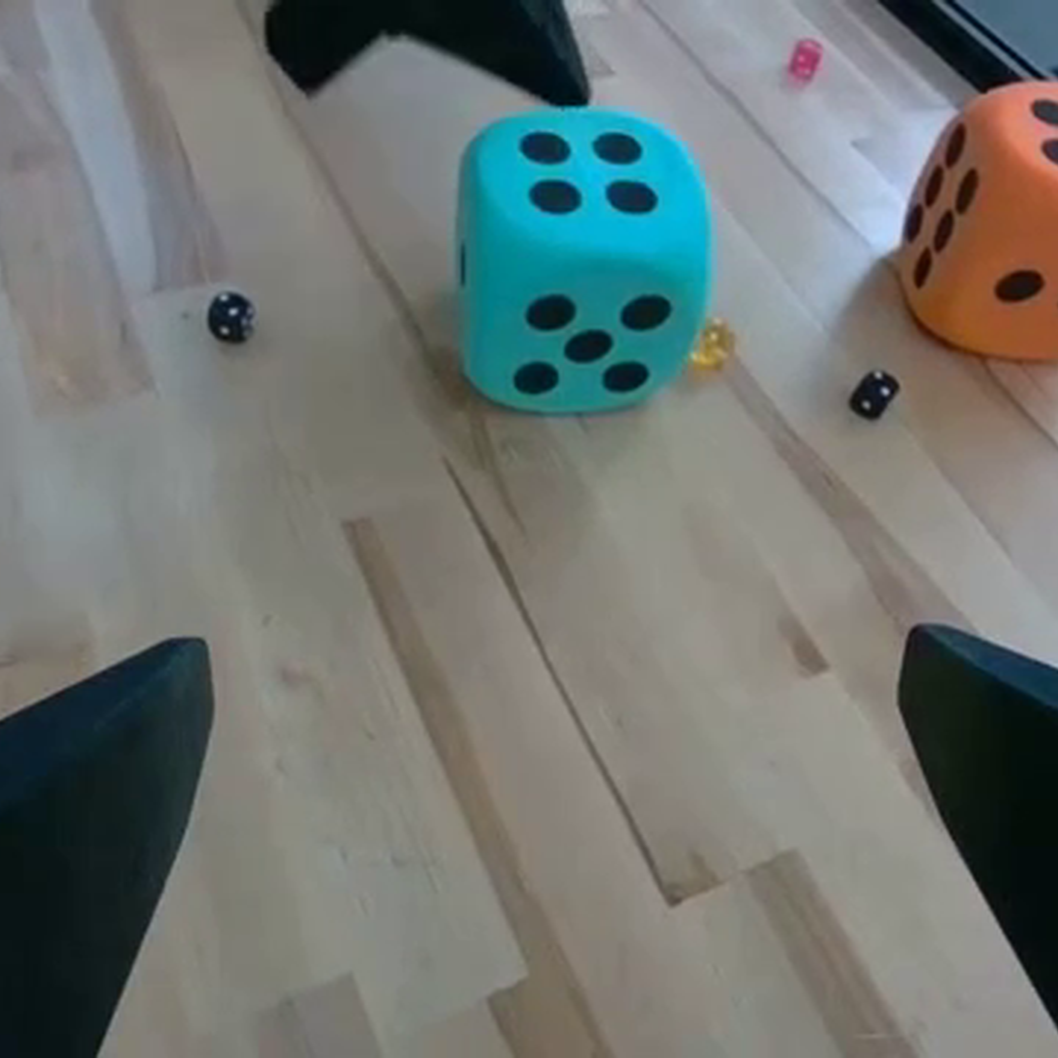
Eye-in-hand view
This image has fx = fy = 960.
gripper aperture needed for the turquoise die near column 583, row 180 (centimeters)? 8.1 centimeters or so.
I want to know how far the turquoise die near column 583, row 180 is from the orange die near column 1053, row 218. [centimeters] Straight line: 17.2 centimeters.
